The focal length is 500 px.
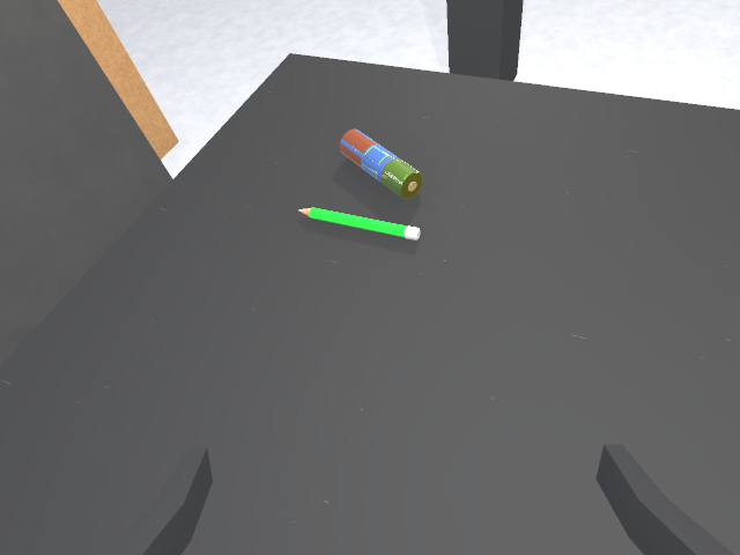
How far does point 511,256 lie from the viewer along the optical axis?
0.994 ft

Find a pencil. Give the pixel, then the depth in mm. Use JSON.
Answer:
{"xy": [363, 223], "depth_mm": 329}

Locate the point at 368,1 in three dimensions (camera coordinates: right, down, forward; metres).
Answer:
(-0.009, -1.397, 2.512)

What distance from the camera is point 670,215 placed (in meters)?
0.302

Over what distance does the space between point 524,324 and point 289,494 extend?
152 mm

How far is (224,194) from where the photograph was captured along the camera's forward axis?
37.9 cm

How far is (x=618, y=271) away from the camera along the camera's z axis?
0.285 m

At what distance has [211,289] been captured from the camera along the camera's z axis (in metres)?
0.326

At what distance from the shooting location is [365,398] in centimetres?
26.4

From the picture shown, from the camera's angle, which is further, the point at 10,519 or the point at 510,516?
the point at 10,519

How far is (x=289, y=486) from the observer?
24.4 cm

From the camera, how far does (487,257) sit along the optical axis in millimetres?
305

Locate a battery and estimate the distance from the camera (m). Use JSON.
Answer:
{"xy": [382, 164], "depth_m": 0.341}

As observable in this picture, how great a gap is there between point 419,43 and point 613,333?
2.224 m

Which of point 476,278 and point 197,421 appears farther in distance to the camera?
point 476,278

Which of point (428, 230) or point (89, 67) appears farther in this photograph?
point (89, 67)

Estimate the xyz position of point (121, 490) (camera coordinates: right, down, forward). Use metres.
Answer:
(-0.128, 0.110, 0.256)

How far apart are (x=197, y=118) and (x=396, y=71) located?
6.357 ft

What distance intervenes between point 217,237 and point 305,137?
0.377 ft
